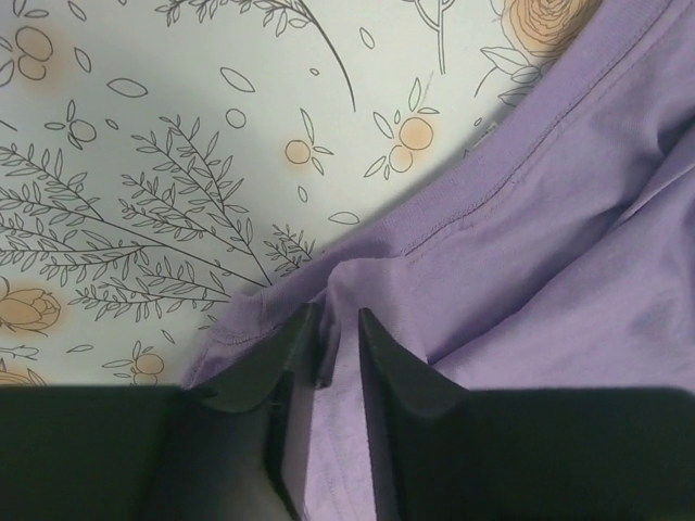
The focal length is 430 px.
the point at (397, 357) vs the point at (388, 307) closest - the point at (397, 357)
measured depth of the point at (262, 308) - 16 cm
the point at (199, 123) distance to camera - 13 cm
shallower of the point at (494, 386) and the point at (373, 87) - the point at (373, 87)
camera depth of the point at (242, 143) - 14 cm
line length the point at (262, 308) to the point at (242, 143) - 6 cm
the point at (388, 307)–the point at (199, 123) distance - 9 cm
